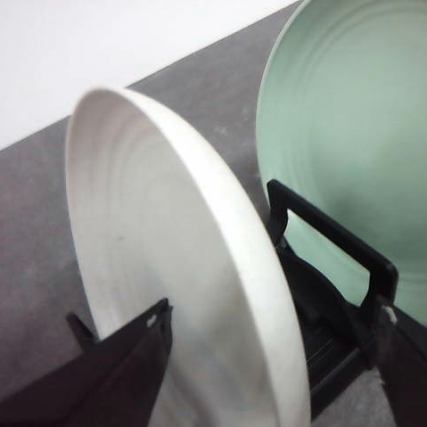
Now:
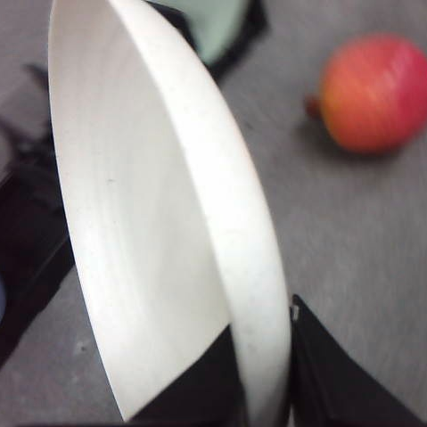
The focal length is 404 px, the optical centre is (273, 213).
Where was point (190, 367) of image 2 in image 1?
on the gripper
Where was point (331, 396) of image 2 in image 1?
on the gripper
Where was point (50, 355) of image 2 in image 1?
out of view
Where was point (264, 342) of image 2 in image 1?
moved
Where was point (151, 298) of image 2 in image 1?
out of view
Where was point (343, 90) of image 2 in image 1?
out of view
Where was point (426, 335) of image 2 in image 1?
out of view
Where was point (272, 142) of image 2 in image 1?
out of view
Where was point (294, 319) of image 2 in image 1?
on the gripper
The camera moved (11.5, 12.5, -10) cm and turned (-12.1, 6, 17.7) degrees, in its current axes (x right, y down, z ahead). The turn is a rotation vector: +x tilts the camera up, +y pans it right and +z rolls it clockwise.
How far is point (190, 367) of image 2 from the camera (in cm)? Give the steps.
Same point in image 1: it moves with the camera, so can't triangulate
Depth: about 8.6 cm
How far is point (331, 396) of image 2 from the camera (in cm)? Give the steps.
Same point in image 1: it moves with the camera, so can't triangulate
Depth: about 7.6 cm
